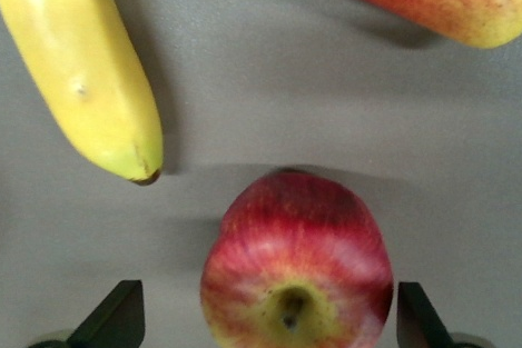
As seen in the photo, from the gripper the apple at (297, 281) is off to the right.
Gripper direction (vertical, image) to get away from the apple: down.
